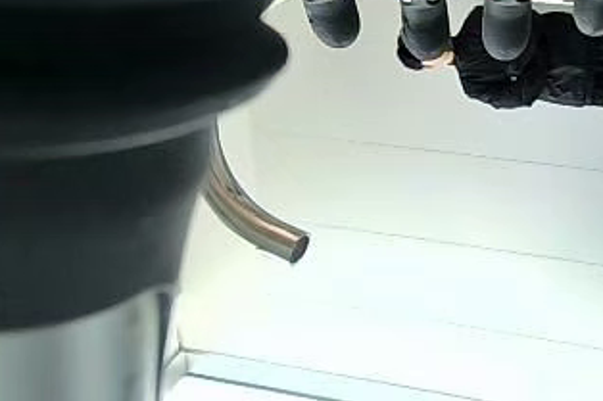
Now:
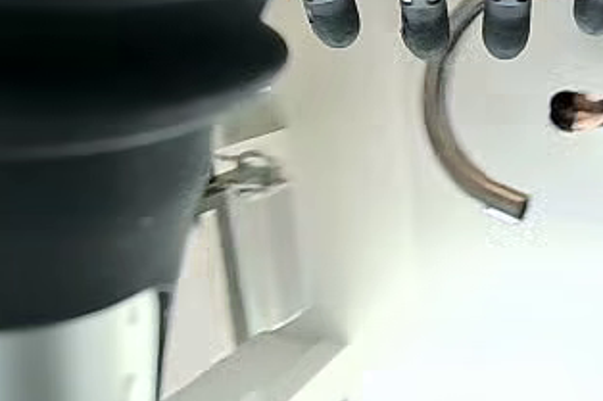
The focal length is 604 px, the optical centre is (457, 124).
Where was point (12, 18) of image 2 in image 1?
on the gripper
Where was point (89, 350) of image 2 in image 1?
on the gripper
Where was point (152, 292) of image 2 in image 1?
on the gripper
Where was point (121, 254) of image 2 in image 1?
on the gripper
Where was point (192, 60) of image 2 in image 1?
on the gripper
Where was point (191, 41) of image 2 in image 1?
on the gripper
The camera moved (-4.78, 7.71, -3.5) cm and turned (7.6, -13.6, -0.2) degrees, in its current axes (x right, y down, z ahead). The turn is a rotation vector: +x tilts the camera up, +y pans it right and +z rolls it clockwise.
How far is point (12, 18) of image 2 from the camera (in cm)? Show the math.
Match in image 1: it moves with the camera, so can't triangulate
Depth ≈ 5.0 cm
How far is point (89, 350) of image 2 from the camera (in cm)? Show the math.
Match in image 1: it moves with the camera, so can't triangulate
Depth ≈ 6.5 cm
